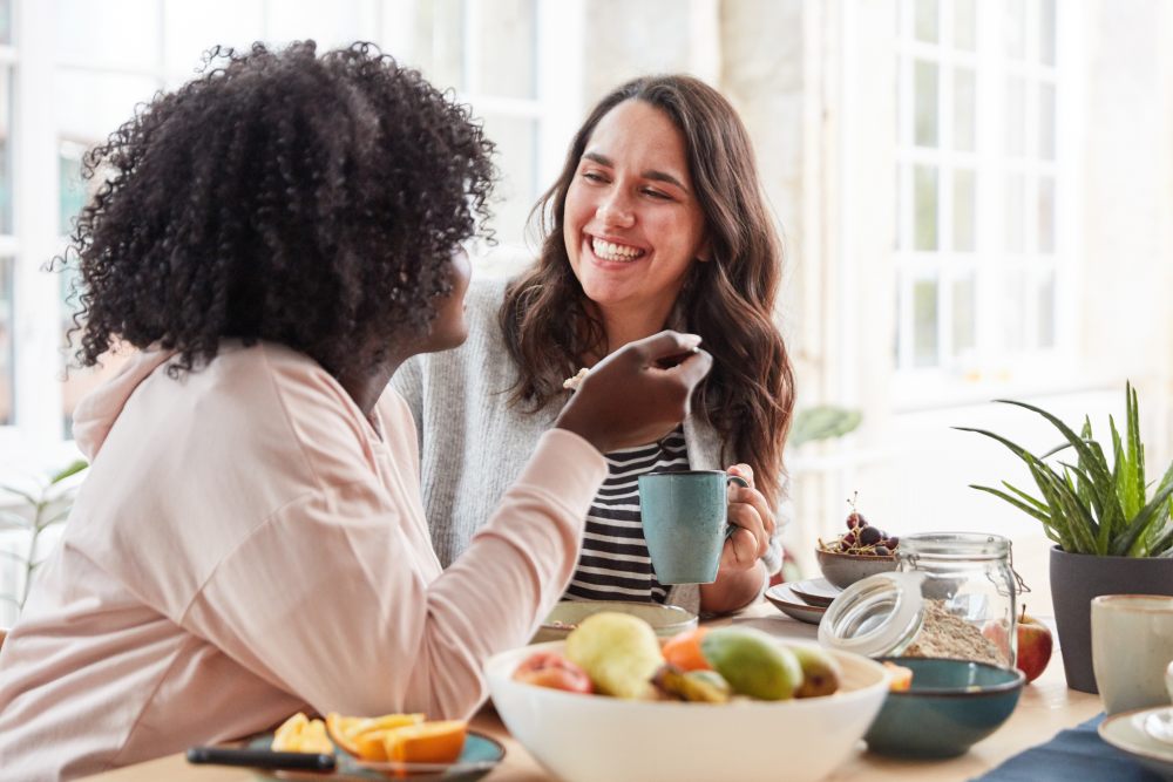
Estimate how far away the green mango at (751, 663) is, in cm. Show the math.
Opposite edges: (700, 649), (802, 677)
Actual size ≈ 7.2 cm
Size in pixels = sqrt((802 - 700)^2 + (677 - 649)^2) = 106 px
Focal length ≈ 1410 px
Distance = focal length * actual size / size in pixels = 1410 * 7.2 / 106 = 95.8 cm
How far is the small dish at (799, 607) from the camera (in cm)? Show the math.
Opposite edges: (767, 589), (821, 619)
Actual size ≈ 7.5 cm
Size in pixels = sqrt((821 - 767)^2 + (619 - 589)^2) = 62 px
Distance = focal length * actual size / size in pixels = 1410 * 7.5 / 62 = 170.6 cm
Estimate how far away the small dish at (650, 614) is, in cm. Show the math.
Opposite edges: (541, 626), (698, 621)
Actual size ≈ 16.4 cm
Size in pixels = sqrt((698 - 541)^2 + (626 - 621)^2) = 157 px
Distance = focal length * actual size / size in pixels = 1410 * 16.4 / 157 = 147.3 cm
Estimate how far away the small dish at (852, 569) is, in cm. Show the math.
Opposite edges: (816, 560), (897, 566)
Actual size ≈ 9.7 cm
Size in pixels = sqrt((897 - 816)^2 + (566 - 560)^2) = 81 px
Distance = focal length * actual size / size in pixels = 1410 * 9.7 / 81 = 168.9 cm
